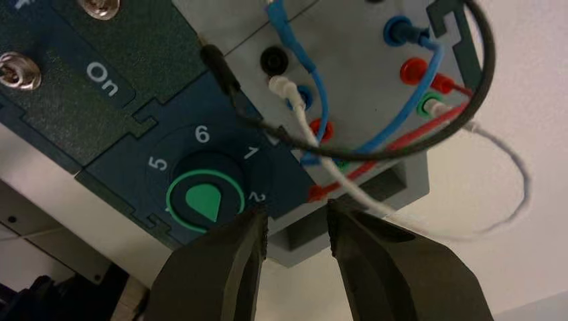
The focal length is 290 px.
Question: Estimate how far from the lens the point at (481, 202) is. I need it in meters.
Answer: Approx. 0.317m

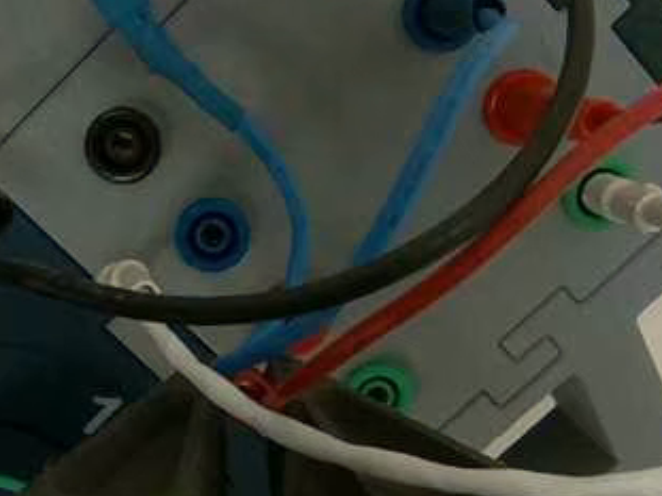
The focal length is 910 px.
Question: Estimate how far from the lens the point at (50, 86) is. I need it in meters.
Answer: Approx. 0.153m

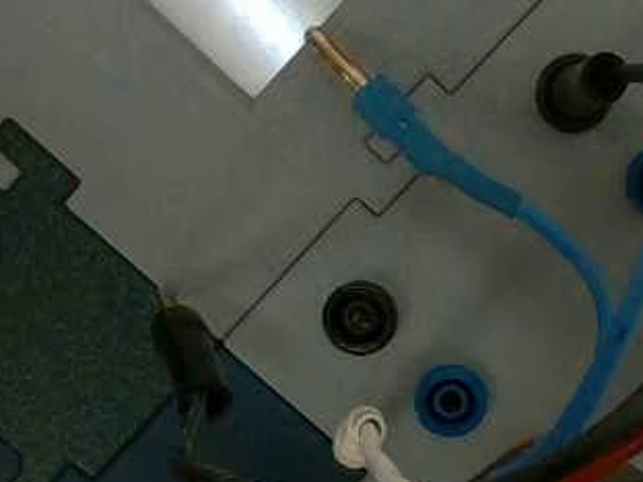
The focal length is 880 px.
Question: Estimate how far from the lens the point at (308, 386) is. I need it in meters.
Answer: Approx. 0.166m

